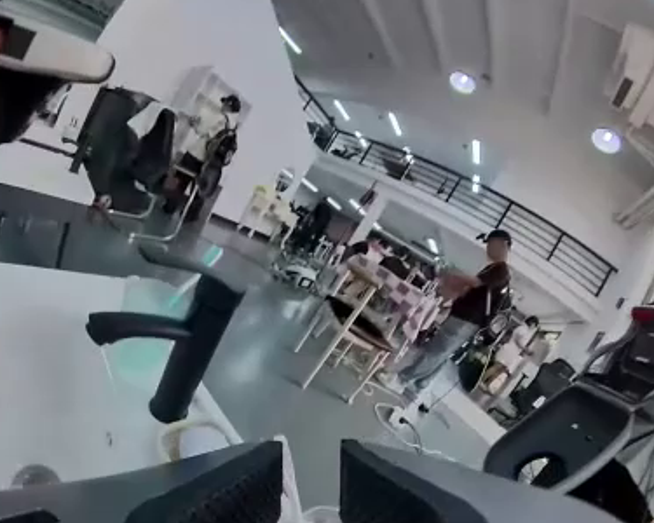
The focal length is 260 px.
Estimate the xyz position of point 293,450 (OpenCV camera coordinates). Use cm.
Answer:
(-11.7, 69.2, 80.7)

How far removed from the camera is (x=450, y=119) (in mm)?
5503

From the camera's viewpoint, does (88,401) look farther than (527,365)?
No

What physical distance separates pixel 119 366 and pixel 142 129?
199.0 centimetres

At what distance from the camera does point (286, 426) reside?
920 millimetres

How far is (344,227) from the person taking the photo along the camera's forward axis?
20.992ft

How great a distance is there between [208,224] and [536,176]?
238.90 inches

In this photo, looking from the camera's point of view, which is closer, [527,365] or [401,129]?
[527,365]

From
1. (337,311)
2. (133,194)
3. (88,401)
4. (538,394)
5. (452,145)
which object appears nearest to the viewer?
(88,401)

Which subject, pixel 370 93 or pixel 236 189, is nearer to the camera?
pixel 236 189

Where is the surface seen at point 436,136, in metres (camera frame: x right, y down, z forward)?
(2.525, -2.938, 5.824)

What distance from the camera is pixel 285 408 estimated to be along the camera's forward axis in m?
1.021

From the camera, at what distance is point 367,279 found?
1.216m

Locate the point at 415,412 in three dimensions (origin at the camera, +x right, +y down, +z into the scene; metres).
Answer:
(0.685, 1.099, 1.711)

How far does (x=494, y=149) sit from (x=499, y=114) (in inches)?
29.33

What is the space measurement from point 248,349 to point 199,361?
120.3 centimetres

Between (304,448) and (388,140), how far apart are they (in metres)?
7.157

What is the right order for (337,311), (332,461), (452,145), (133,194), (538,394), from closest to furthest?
(332,461) → (337,311) → (133,194) → (538,394) → (452,145)

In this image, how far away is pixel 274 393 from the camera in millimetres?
1090

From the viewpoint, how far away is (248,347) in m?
1.341

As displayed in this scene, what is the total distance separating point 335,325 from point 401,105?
6.662 m

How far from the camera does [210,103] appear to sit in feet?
10.259

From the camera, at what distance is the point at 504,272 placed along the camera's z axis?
1.804 m
